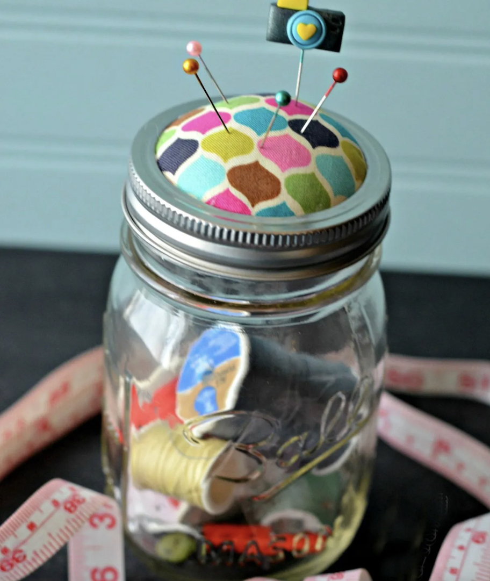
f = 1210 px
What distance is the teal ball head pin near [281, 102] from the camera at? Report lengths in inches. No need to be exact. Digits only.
13
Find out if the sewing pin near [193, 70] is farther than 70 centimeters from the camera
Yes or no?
no
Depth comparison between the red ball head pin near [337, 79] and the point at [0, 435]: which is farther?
point at [0, 435]
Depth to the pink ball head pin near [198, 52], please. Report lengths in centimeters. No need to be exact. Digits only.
33
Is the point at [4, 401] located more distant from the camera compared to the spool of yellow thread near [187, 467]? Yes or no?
yes
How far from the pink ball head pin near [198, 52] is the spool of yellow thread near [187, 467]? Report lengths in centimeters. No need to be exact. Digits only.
12
